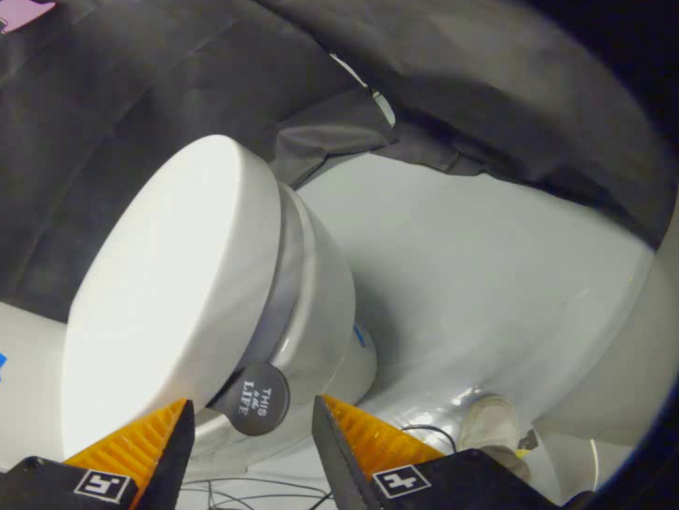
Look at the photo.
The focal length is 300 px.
> Depth to the floor at (489, 299), please. Answer in centimetres. Roughly is fine. Tell me briefly.
Depth: 46 cm.
> Depth to the booth wall at (70, 130), please. Answer in centimetres. Roughly is fine. Tell me briefly.
Depth: 49 cm.
> Depth to the spot at (458, 280), please. Answer in centimetres. Roughly is fine. Tell me briefly.
Depth: 50 cm.
> Depth to the spot at (445, 431), please. Answer in centimetres. Roughly is fine. Tell me briefly.
Depth: 36 cm.
> Depth to the spot at (494, 323), please. Answer in centimetres. Roughly is fine. Tell me briefly.
Depth: 43 cm.
> Depth to the spot at (54, 446), please. Answer in centimetres. Roughly is fine. Tell me briefly.
Depth: 19 cm.
> What's the depth of the spot at (488, 409) in this frame in centimetres? Roughly is fine. Tell me briefly.
Around 32 cm.
> depth of the spot at (317, 117)
Answer in centimetres. Roughly is fine. Tell me briefly.
Its depth is about 81 cm.
